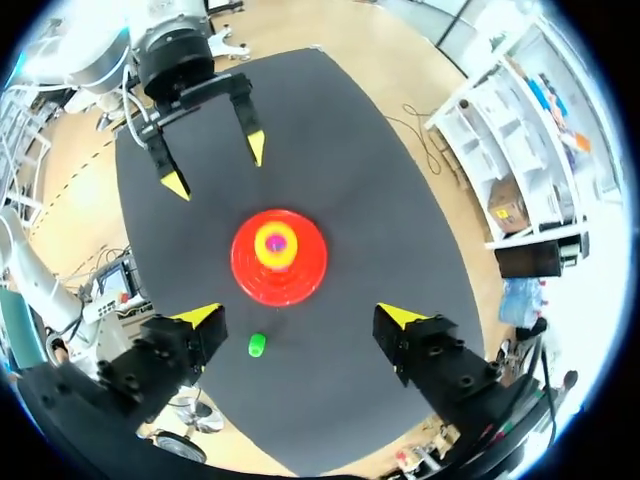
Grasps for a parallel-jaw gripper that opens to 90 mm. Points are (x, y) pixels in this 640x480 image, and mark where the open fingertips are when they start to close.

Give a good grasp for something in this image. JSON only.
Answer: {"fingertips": [[245, 338], [269, 347]]}

